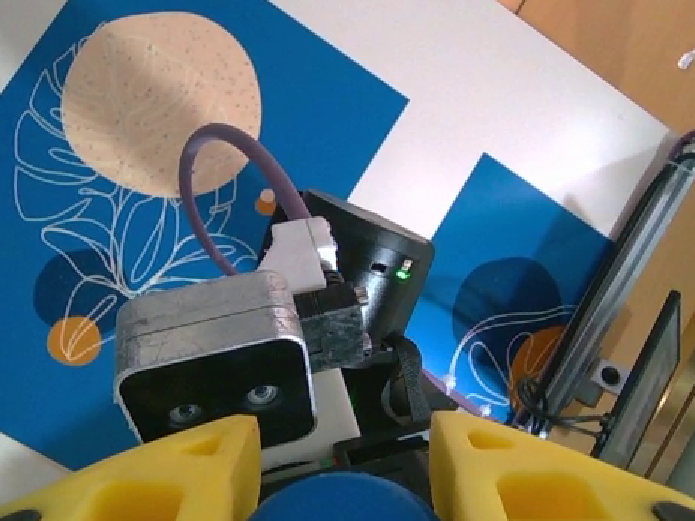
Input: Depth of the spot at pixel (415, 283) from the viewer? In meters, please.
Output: 0.250 meters
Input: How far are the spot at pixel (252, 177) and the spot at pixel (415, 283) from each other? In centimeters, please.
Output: 51.3 centimeters
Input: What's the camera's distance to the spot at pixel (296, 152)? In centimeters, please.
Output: 73.8 centimeters
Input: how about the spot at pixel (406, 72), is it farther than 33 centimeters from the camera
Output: yes
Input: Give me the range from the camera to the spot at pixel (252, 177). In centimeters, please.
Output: 72.8 centimeters
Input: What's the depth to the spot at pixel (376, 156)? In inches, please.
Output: 29.9 inches
